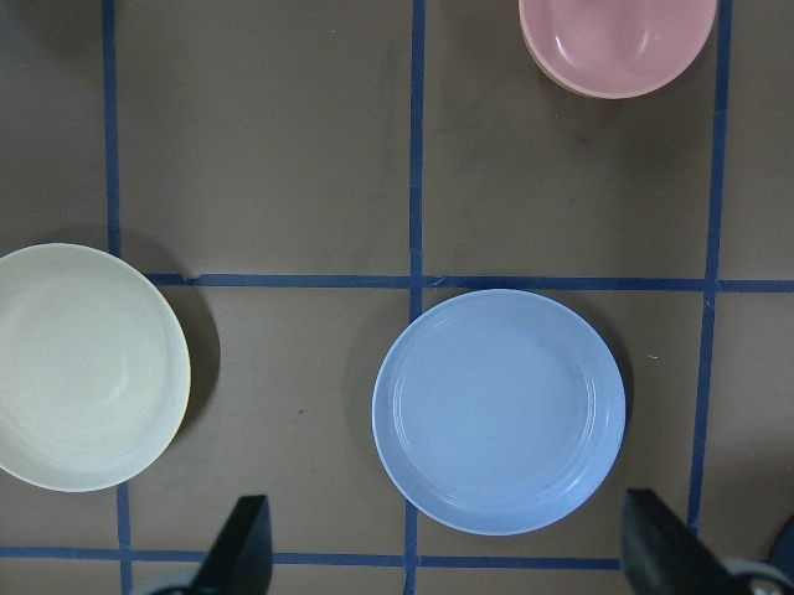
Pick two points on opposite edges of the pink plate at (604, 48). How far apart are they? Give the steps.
True size ≈ 11.9 cm
Edge pixels: (530, 49), (700, 49)
Size in pixels = 700 - 530 = 170 px
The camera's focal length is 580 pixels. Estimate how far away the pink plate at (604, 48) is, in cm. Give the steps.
Depth = focal length · true size / size in pixels = 580 · 11.9 / 170 = 40.6 cm
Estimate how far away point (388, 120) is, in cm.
46.0
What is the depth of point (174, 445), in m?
0.489
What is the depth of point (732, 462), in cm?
48.3
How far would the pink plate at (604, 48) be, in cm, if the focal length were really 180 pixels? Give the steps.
Depth = focal length · true size / size in pixels = 180 · 11.9 / 170 = 12.6 cm
